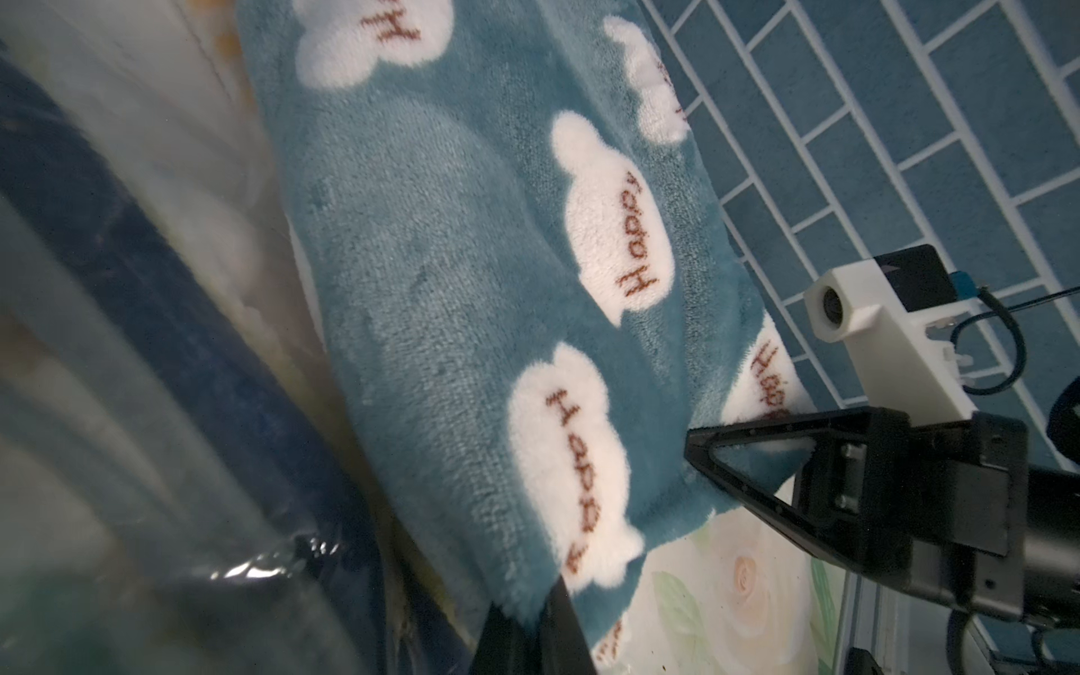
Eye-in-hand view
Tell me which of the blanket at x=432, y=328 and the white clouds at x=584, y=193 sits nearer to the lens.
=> The blanket
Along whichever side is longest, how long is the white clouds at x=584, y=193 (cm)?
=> 8 centimeters
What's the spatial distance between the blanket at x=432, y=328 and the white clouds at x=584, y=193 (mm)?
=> 95 millimeters
